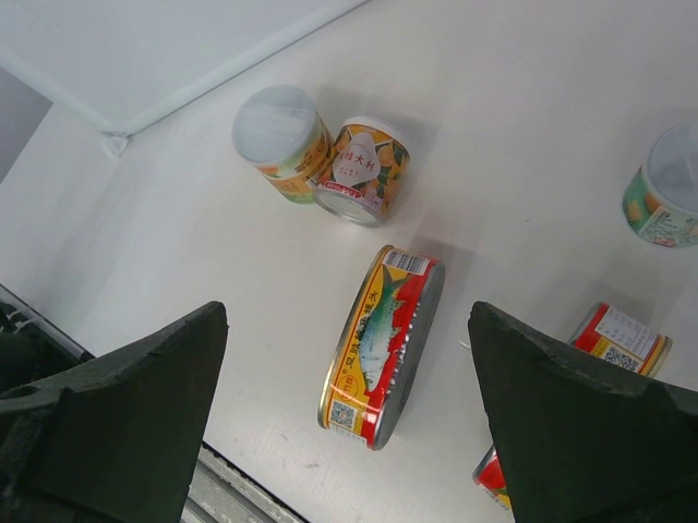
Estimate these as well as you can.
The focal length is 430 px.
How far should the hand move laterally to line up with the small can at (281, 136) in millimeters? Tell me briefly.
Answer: About 54 millimeters left.
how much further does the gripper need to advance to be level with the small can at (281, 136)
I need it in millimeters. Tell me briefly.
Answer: It's 214 millimeters.
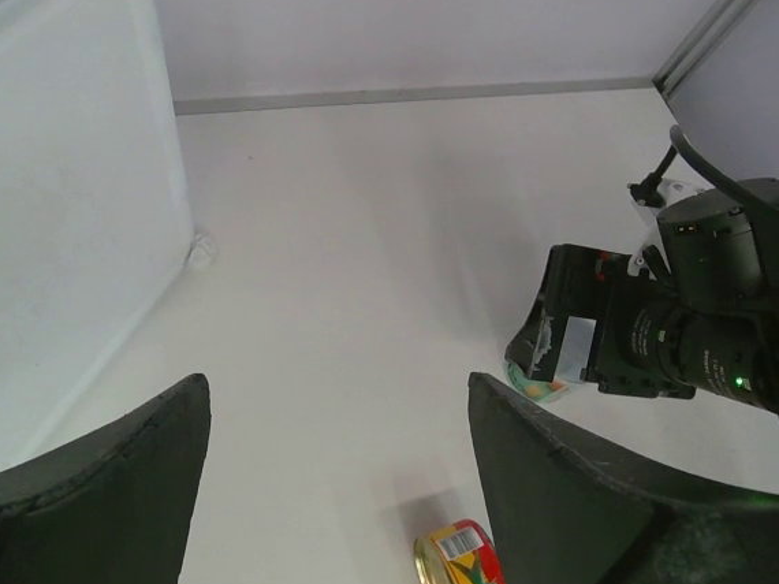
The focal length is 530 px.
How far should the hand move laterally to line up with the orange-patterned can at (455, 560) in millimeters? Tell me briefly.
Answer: About 81 millimeters right.
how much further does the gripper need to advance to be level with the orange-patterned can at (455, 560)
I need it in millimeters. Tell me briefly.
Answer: It's 30 millimeters.
